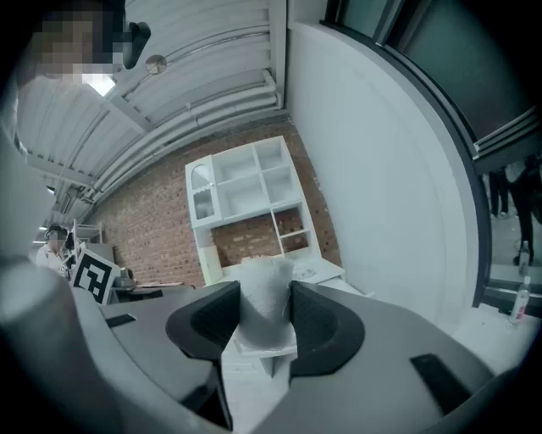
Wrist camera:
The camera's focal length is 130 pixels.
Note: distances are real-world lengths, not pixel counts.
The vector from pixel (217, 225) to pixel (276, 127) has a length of 1.37 metres.
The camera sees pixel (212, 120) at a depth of 1.23 metres.
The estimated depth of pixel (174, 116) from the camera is 1.01 metres.
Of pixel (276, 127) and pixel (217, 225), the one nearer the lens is pixel (217, 225).
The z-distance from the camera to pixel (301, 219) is 1.20 metres.
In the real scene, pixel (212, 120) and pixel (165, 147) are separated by 0.73 metres, point to point.
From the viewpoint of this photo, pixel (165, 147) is 1.28 metres away.
